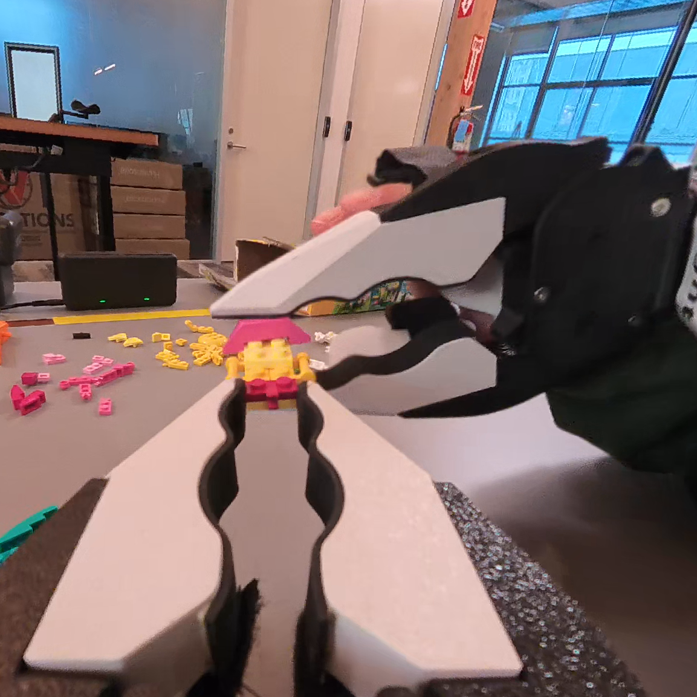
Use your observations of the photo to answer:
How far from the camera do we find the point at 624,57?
5.955m

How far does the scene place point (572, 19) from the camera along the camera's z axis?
6.020m

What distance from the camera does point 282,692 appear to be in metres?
0.155

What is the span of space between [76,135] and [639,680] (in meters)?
1.777

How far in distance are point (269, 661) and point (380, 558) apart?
0.421 ft

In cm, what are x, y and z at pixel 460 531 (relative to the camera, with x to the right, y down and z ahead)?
(1.9, 3.2, 8.4)

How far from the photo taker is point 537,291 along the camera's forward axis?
0.624 feet

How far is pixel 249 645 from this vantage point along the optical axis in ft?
0.557

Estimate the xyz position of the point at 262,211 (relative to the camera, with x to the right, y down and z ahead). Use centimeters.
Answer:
(-83.5, -117.3, 457.0)

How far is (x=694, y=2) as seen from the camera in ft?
10.615

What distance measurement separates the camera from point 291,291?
16.8 centimetres

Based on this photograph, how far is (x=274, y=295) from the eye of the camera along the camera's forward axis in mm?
169

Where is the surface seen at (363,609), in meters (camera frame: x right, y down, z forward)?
(0.002, 0.038, 0.066)

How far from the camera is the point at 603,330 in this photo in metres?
0.203
